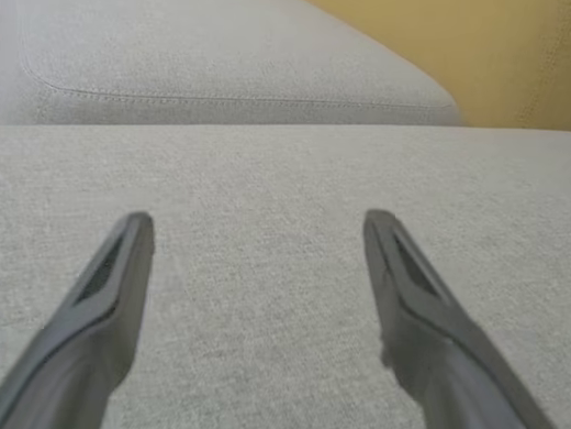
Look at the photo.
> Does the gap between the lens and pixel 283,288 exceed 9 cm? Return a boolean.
True
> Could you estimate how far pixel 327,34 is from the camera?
The distance between the lens and pixel 327,34 is 73.9 cm.
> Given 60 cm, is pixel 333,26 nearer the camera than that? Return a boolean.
False
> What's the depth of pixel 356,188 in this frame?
Measured from the camera, pixel 356,188 is 30.1 cm away.
